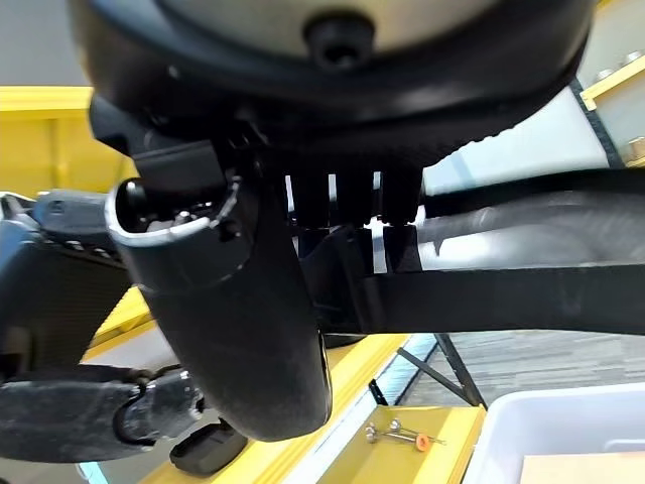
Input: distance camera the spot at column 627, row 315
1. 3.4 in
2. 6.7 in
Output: 1
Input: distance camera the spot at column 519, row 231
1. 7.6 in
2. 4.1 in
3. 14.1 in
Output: 2
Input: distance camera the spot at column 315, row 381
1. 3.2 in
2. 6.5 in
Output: 1
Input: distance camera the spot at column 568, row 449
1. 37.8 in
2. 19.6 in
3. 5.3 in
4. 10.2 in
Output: 2
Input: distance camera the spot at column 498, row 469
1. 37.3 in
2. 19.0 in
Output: 2
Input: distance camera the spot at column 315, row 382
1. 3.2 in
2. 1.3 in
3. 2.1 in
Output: 1
